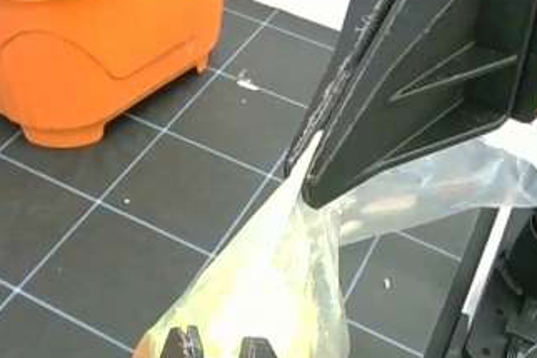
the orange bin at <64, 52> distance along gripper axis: 0.353 m
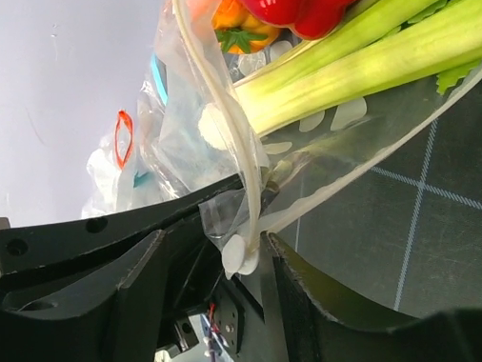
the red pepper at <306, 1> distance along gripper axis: 0.098 m
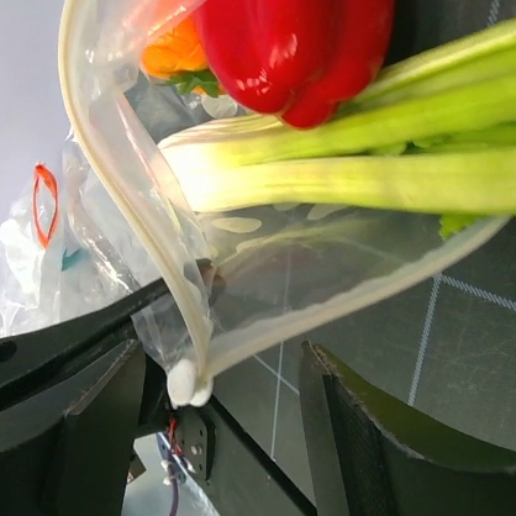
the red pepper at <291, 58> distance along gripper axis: 0.081 m
